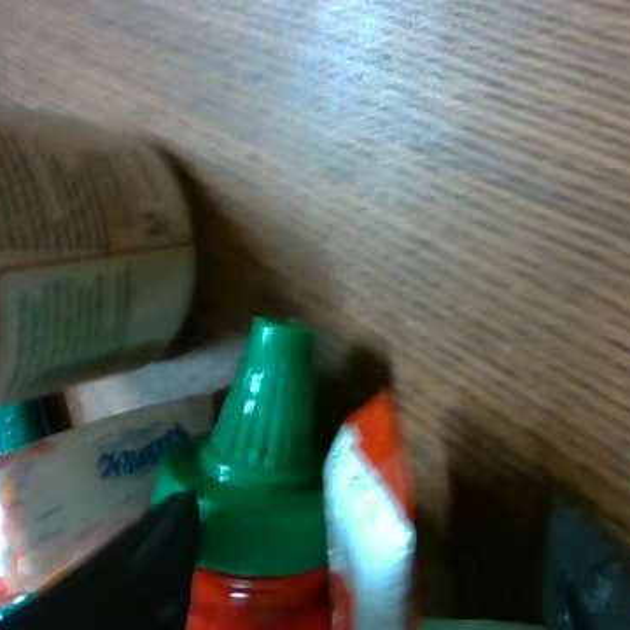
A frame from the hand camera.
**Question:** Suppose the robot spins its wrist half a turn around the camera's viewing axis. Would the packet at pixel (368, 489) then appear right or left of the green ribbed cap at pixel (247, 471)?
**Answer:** left

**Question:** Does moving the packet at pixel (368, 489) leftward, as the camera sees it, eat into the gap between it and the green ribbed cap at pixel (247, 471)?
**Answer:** yes

